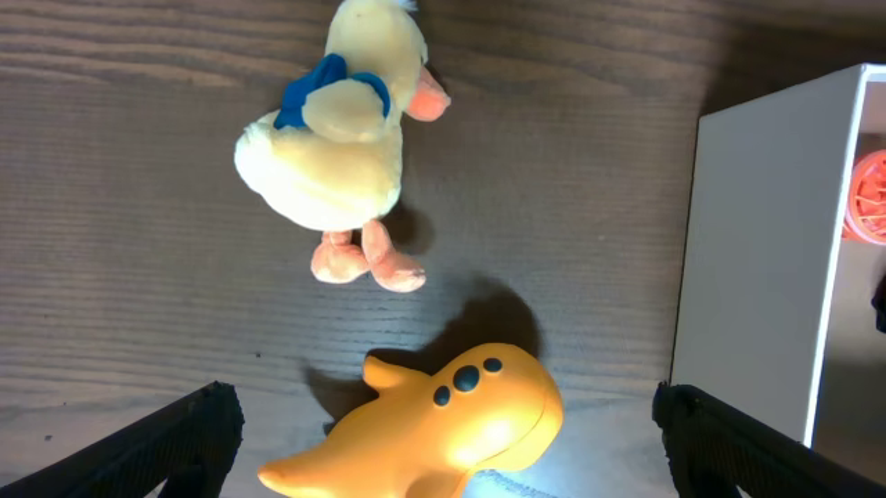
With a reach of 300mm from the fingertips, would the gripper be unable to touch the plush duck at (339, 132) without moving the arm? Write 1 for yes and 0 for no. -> 0
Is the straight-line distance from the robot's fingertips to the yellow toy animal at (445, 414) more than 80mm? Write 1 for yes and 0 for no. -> 1
